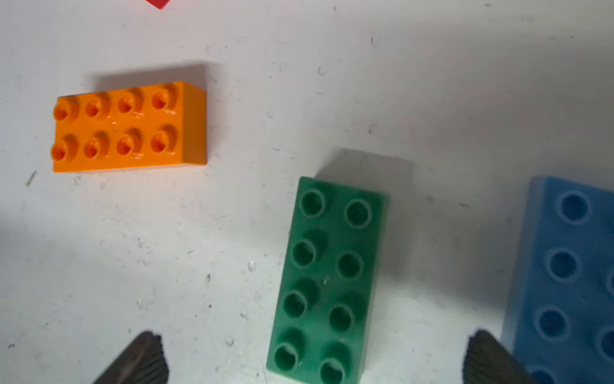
The estimated distance from the spot at pixel (x=152, y=56) to the blue brick @ (x=584, y=301) is 190 mm.
Judging by eye, the blue brick @ (x=584, y=301) is 129 mm from the camera.
A straight line from the dark green brick @ (x=327, y=286) to the spot at pixel (x=546, y=210) would be 75 mm long.
The range from the camera to the dark green brick @ (x=327, y=286) is 152 mm.
The depth of the spot at pixel (x=609, y=152) is 142 mm.
From where the picture was taken, the spot at pixel (x=546, y=210) is about 131 mm away.
The camera is separated from the spot at pixel (x=152, y=56) by 192 mm.
From the viewpoint of this photo, the spot at pixel (x=48, y=233) is 207 mm away.
